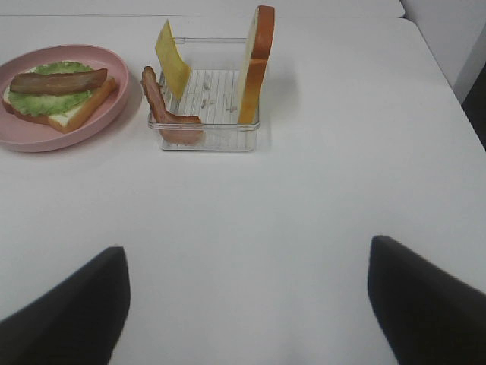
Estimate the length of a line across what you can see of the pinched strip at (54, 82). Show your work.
Physical span: about 12.4 cm
Endpoints: (10, 85), (104, 80)
Apparent span = sqrt((104 - 10)^2 + (85 - 80)^2) = 94 px
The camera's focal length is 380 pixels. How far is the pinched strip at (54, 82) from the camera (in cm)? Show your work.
Distance from the camera = focal length * physical span / apparent span = 380 * 12.4 / 94 = 50.1 cm
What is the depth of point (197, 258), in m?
0.383
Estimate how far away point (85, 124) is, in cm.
50.8
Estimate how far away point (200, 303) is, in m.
0.352
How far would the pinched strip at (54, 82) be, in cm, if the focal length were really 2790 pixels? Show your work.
Distance from the camera = focal length * physical span / apparent span = 2790 * 12.4 / 94 = 368.0 cm
